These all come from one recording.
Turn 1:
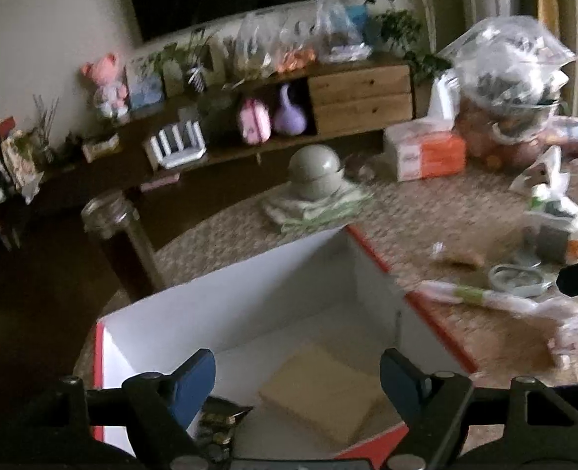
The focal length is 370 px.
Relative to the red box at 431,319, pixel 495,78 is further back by 26.1cm.
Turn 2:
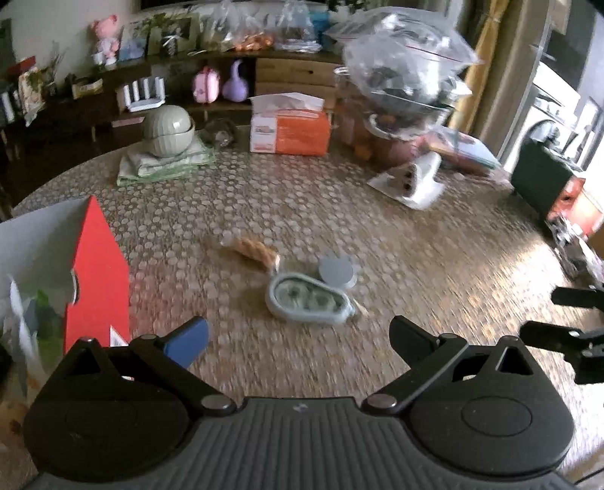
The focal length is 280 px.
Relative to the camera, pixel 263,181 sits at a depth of 41.1cm.
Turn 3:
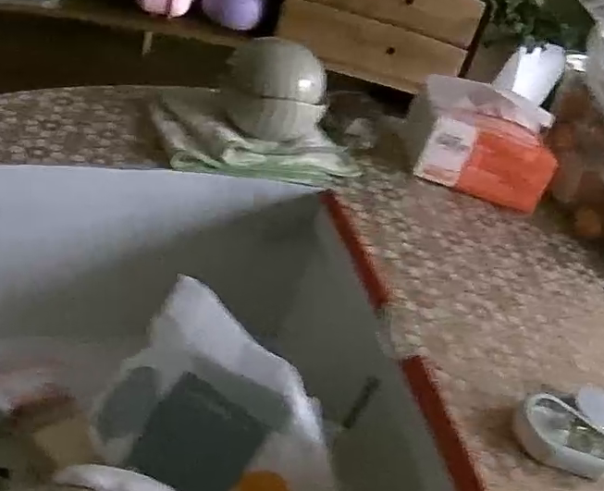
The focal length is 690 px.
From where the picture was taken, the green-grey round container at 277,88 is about 55.7cm away.
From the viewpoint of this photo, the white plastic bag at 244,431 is 25.1cm away.
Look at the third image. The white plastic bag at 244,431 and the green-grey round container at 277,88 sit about 36.5cm from each other.
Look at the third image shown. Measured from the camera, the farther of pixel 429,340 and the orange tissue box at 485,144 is the orange tissue box at 485,144.
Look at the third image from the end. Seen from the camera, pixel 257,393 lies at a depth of 35.1cm.
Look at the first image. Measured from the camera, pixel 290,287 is 39.1cm away.
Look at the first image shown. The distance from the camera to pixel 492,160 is 61.8cm.
